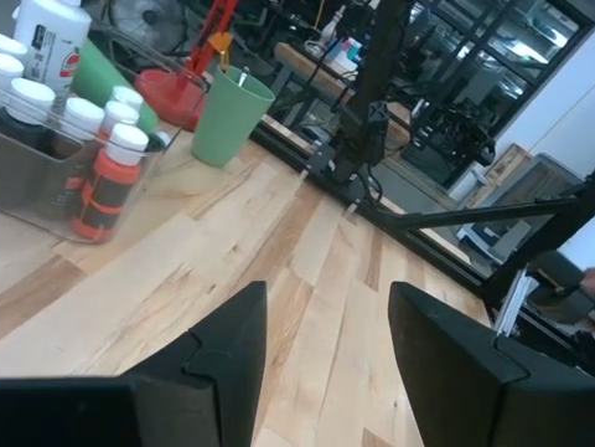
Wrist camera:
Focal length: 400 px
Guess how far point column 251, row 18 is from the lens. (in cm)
383.1
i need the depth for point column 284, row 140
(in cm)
78.5
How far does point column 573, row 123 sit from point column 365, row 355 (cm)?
417.6
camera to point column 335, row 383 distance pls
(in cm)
37.6
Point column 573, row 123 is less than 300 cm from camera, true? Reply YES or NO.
NO
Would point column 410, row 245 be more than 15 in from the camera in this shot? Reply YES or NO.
YES
